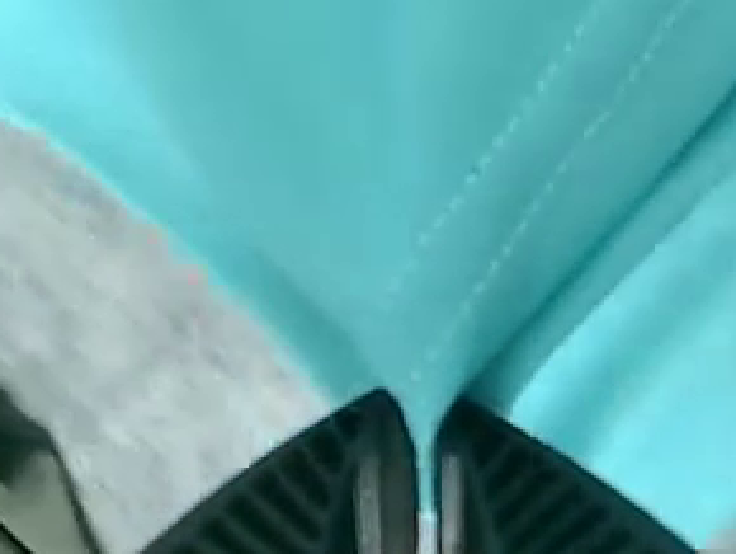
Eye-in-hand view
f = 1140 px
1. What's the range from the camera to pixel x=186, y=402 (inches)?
8.9 inches
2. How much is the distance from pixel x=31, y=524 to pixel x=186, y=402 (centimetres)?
3.9 centimetres
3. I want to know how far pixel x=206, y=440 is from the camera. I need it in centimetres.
22.9 centimetres
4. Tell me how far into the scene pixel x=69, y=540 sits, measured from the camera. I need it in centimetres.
23.5 centimetres
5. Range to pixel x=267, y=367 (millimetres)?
221 millimetres
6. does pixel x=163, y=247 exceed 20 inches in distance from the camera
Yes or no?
no
